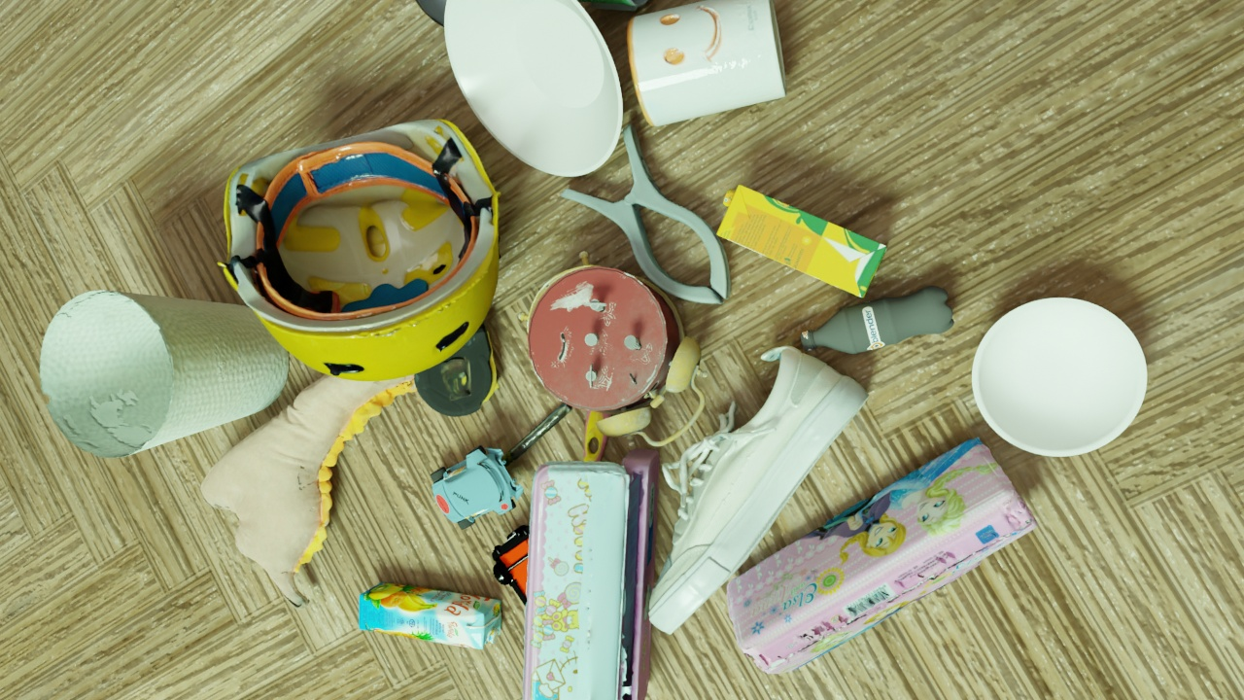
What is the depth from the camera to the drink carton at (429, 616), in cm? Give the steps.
Edge pixels: (359, 602), (501, 627)
Actual size across the view ≈ 12.8 cm
Apparent size = √((501 - 359)² + (627 - 602)²) = 144 px
Focal length ≈ 890 px
Depth = focal length × actual size / apparent size = 890 × 12.8 / 144 = 79.1 cm
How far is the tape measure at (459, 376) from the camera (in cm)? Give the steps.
Edge pixels: (419, 396), (491, 343)
Actual size across the view ≈ 7.5 cm
Apparent size = √((491 - 419)² + (396 - 343)²) = 89 px
Depth = focal length × actual size / apparent size = 890 × 7.5 / 89 = 75.0 cm
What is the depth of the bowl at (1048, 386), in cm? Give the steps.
Edge pixels: (971, 376), (1147, 376)
Actual size across the view ≈ 12.6 cm
Apparent size = 1147 - 971 = 176 px
Depth = focal length × actual size / apparent size = 890 × 12.6 / 176 = 63.7 cm
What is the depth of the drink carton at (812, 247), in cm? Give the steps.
Edge pixels: (723, 204), (877, 270)
Actual size across the view ≈ 12.6 cm
Apparent size = √((877 - 723)² + (270 - 204)²) = 168 px
Depth = focal length × actual size / apparent size = 890 × 12.6 / 168 = 66.8 cm
